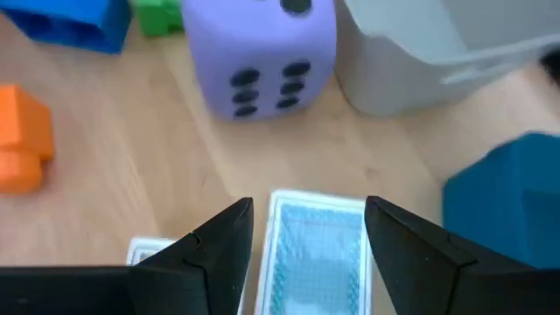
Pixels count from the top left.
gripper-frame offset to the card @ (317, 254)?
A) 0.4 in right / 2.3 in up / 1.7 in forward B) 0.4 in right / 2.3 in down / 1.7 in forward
B) 0.4 in right / 2.3 in down / 1.7 in forward
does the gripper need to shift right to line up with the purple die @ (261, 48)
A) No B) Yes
A) No
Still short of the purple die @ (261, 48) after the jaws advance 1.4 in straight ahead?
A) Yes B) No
A) Yes
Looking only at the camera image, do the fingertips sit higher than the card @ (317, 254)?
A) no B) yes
B) yes
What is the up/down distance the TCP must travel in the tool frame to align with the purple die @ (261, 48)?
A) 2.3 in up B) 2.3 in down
A) 2.3 in up
